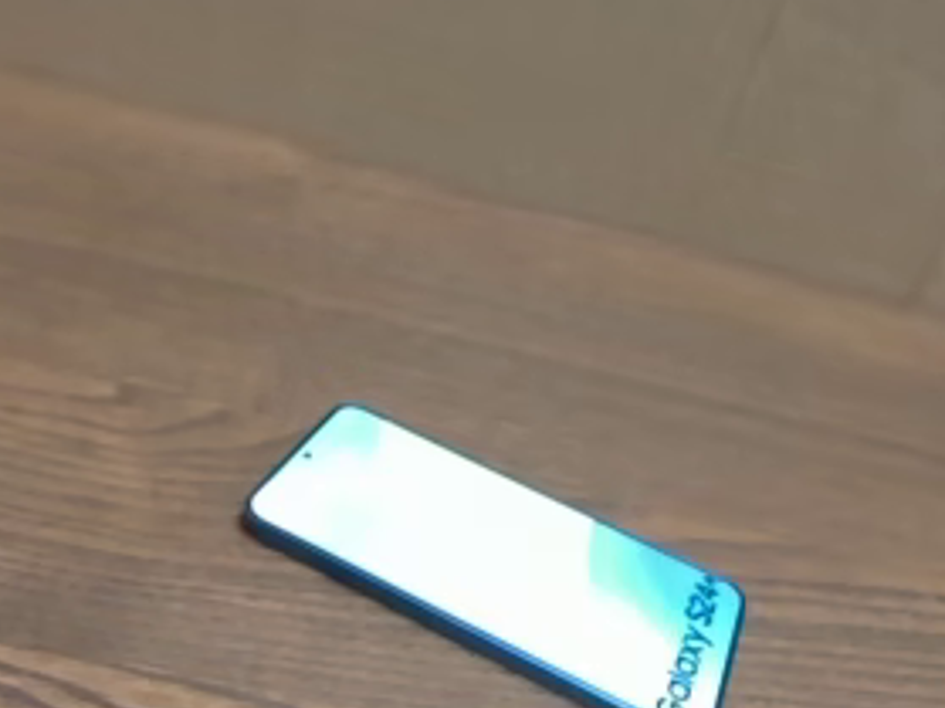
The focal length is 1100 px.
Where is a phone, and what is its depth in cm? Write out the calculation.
Position in the image: (614, 618)
Edges: (278, 464), (725, 675)
Apparent size = sqrt((725 - 278)^2 + (675 - 464)^2) = 494 px
Actual size: about 15.7 cm
Distance = focal length * actual size / apparent size = 1100 * 15.7 / 494 = 35.0 cm
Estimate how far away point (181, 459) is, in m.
0.368
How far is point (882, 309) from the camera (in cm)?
63.9
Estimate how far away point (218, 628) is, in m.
0.312
